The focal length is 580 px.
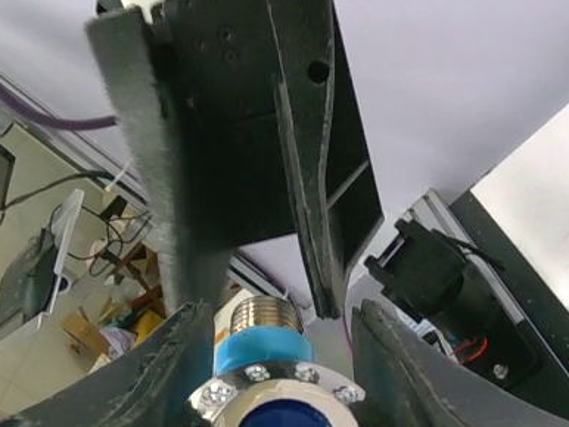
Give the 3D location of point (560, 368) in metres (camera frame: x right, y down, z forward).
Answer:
(0.247, 0.139, 0.501)

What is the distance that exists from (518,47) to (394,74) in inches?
6.61

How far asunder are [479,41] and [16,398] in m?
2.77

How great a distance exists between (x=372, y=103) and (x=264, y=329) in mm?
736

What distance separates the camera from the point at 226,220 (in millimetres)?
222

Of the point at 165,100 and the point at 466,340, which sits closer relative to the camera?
the point at 165,100

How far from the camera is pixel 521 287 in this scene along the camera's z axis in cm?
60.9

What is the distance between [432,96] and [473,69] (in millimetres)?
64

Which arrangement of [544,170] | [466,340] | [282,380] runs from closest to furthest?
1. [282,380]
2. [466,340]
3. [544,170]

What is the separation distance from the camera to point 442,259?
1.777ft

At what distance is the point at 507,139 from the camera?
0.84 metres

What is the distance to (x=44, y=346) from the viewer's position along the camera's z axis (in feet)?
10.06

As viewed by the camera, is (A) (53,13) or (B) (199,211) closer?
(B) (199,211)

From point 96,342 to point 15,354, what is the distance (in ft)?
1.33

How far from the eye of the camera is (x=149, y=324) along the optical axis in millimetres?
3176

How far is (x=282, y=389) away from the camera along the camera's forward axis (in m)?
0.09

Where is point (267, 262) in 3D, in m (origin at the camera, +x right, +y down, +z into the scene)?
(-0.028, 0.083, 0.959)

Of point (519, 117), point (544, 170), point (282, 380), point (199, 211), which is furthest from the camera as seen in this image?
point (519, 117)

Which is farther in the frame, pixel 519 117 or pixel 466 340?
pixel 519 117

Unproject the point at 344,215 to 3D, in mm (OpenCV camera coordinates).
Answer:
(21, 1, 201)

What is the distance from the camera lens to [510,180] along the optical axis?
752 mm

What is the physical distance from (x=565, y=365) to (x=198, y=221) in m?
0.44

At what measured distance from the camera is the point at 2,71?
30.90 inches
